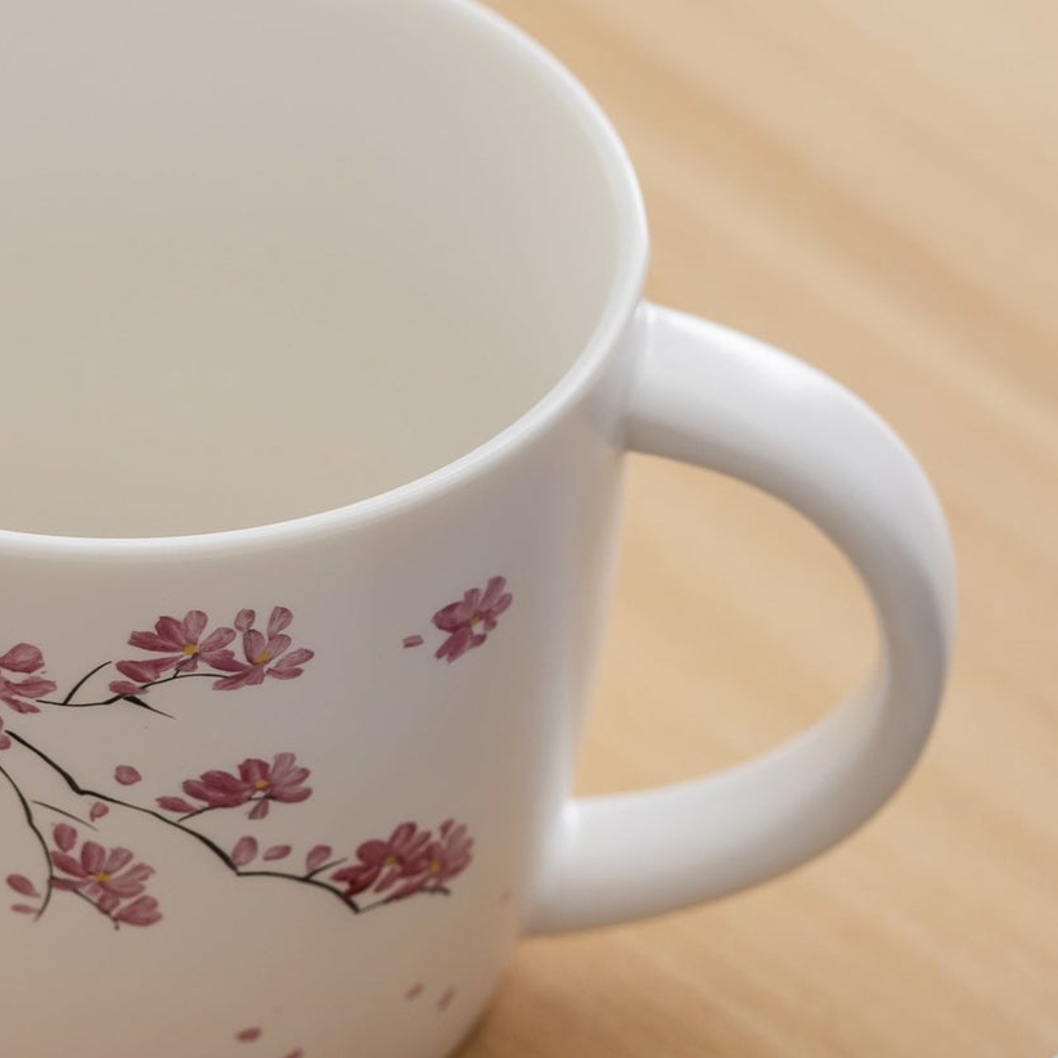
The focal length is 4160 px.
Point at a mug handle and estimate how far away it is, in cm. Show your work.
Position in the image: (846, 744)
Endpoints: (712, 895), (824, 377)
Apparent size = √((824 − 712)² + (895 − 377)²) = 530 px
True size ≈ 4.6 cm
Depth = focal length × true size / apparent size = 4160 × 4.6 / 530 = 36.1 cm
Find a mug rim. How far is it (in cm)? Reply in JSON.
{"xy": [118, 546], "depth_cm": 32.5}
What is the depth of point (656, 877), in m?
0.38
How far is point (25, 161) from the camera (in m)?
0.40
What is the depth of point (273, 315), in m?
0.41
